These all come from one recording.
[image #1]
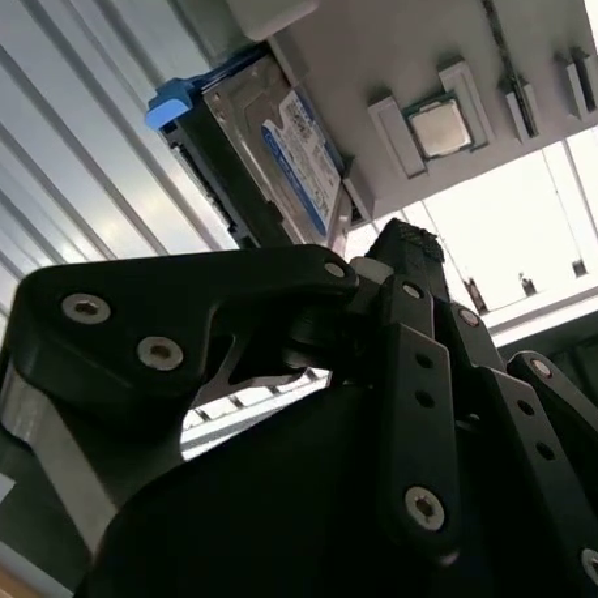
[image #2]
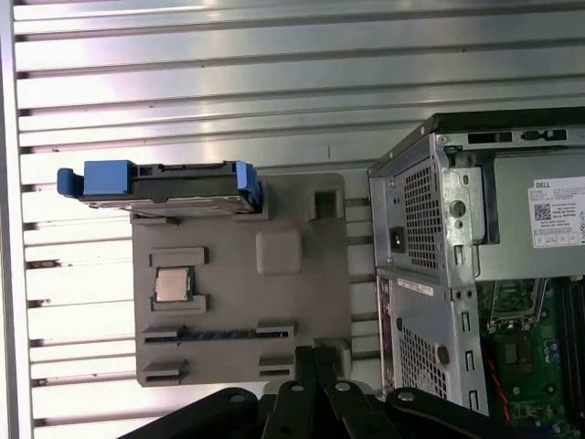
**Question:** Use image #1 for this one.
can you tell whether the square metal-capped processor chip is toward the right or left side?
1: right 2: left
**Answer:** 1

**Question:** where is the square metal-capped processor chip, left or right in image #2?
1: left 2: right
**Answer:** 1

